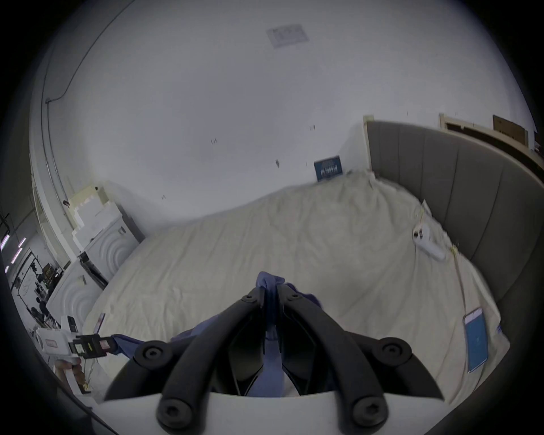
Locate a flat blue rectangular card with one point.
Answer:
(476, 338)

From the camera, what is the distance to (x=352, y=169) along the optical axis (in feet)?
3.142

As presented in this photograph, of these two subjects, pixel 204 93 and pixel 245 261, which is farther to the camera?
pixel 204 93

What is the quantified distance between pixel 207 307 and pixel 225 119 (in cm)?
97.9

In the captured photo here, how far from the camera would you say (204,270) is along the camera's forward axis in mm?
603

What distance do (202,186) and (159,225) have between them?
2.248 ft

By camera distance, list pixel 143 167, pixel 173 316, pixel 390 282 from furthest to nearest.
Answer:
pixel 143 167 > pixel 173 316 > pixel 390 282

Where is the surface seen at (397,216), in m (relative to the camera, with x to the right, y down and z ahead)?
(0.437, -0.005, 0.455)

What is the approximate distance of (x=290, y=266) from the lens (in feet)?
1.599

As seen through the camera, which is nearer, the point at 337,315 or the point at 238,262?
the point at 337,315

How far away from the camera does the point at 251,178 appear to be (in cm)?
103.9

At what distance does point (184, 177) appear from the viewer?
1.045m

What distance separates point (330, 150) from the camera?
2.988 feet

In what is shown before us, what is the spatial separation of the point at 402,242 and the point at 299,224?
0.394 metres

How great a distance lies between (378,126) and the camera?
0.603 meters

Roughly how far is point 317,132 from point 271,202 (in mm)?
513

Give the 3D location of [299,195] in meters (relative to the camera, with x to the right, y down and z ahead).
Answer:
(0.148, -0.126, 0.879)

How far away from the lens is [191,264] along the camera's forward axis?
0.663 metres

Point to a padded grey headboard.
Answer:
[459,188]
